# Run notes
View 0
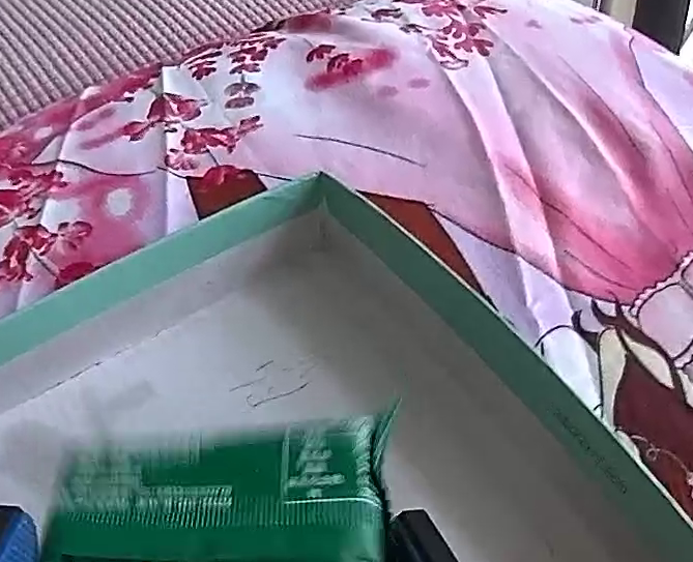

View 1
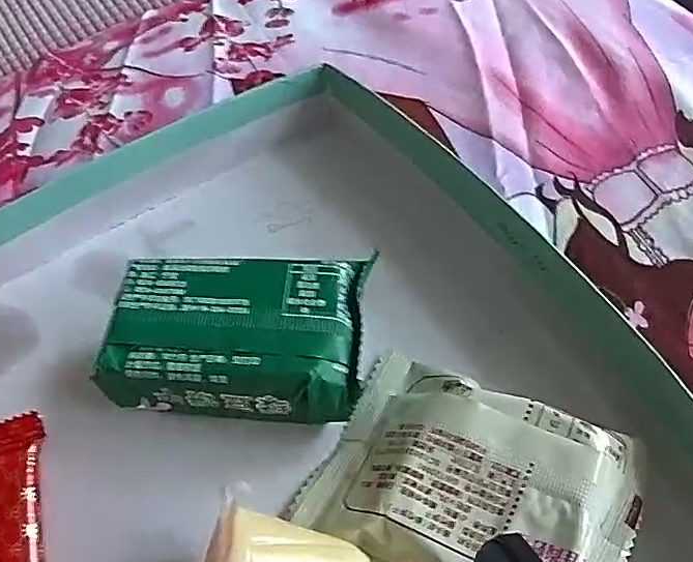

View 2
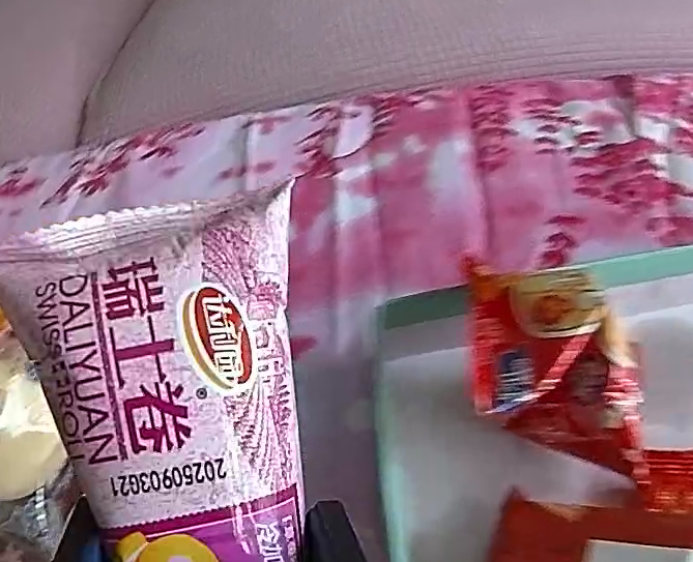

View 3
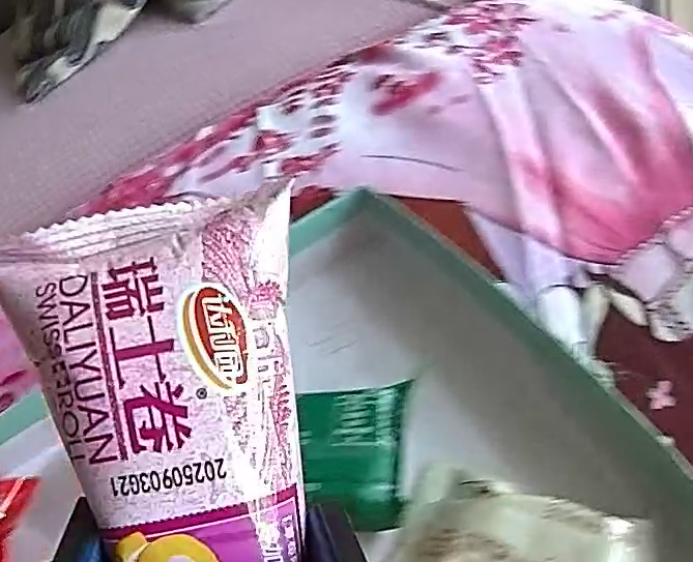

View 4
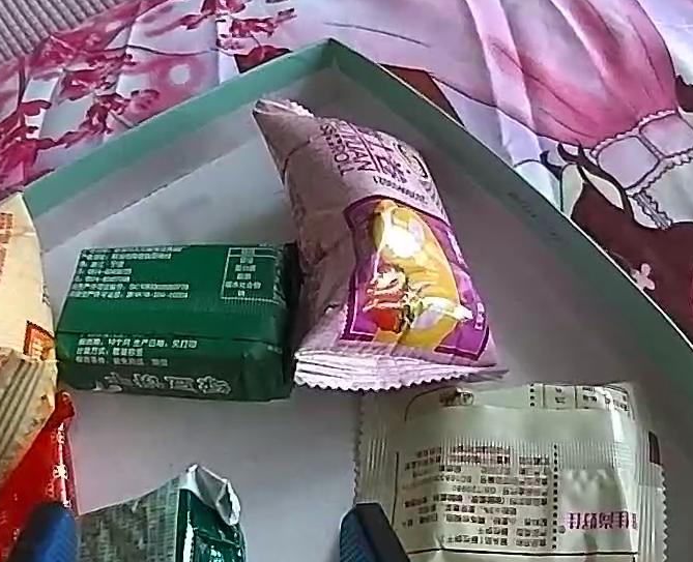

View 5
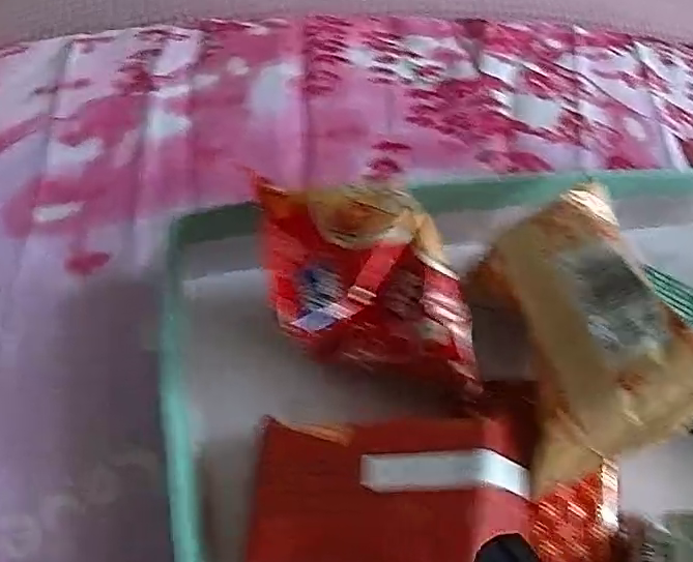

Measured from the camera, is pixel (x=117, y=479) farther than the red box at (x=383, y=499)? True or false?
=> True
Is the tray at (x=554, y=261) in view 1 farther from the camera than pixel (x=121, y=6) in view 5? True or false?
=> False
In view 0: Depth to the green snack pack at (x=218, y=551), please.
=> Around 4.0 inches
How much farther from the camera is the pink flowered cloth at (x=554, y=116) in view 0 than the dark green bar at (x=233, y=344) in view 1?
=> 4.0 inches
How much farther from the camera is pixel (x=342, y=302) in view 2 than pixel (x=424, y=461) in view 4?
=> 4.2 inches
